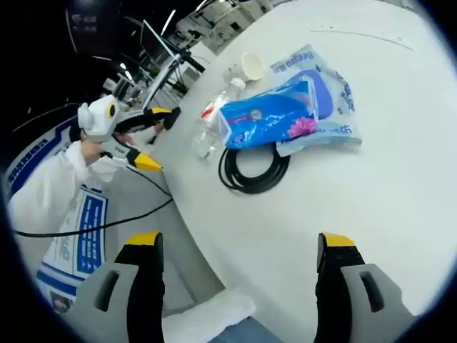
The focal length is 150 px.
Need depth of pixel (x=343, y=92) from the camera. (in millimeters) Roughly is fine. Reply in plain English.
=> It's about 153 millimeters away.
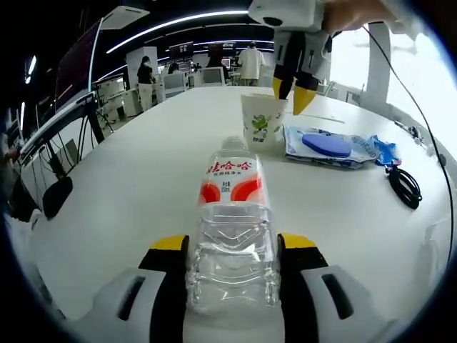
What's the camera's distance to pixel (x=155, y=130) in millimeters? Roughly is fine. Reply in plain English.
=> Maybe 331 millimeters.
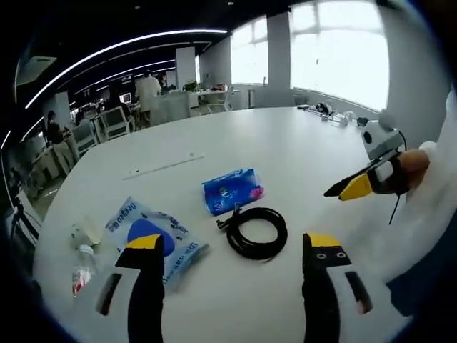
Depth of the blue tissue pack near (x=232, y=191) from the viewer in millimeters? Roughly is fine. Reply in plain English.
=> Somewhere near 334 millimeters.
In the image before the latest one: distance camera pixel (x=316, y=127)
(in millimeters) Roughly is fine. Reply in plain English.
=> That's 329 millimeters.
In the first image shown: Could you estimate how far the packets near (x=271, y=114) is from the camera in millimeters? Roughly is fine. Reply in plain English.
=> Roughly 192 millimeters.
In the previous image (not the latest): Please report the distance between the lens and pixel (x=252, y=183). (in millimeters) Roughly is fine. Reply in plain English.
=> The camera is 101 millimeters from pixel (x=252, y=183).
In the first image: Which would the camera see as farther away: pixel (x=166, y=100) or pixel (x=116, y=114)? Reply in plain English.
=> Pixel (x=166, y=100) is further away.
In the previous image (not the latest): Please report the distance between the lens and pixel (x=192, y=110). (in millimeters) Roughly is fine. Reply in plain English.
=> Depth: 443 millimeters.
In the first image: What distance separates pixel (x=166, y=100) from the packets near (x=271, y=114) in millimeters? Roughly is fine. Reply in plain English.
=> Estimated: 1818 millimeters.
